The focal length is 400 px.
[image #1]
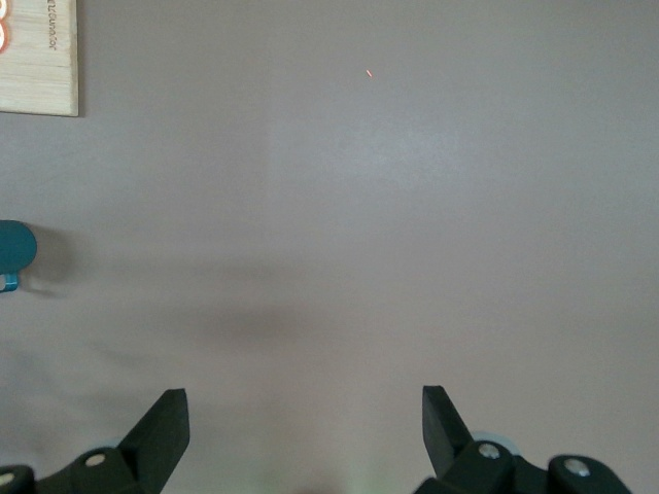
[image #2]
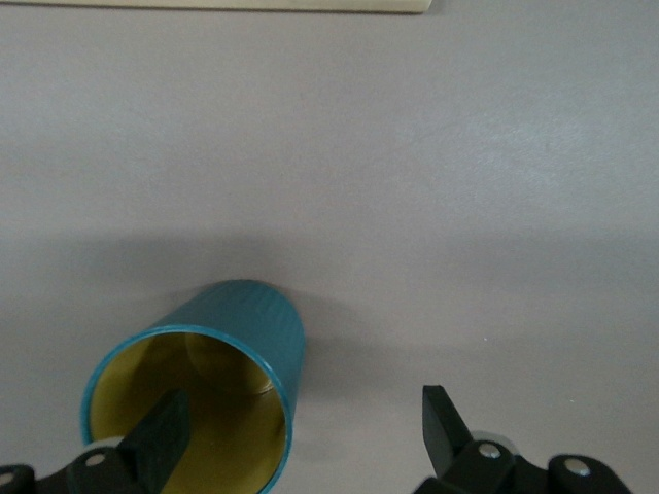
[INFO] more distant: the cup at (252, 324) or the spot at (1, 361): the spot at (1, 361)
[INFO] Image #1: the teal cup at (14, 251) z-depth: 54.9 centimeters
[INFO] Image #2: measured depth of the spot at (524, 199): 23.0 centimeters
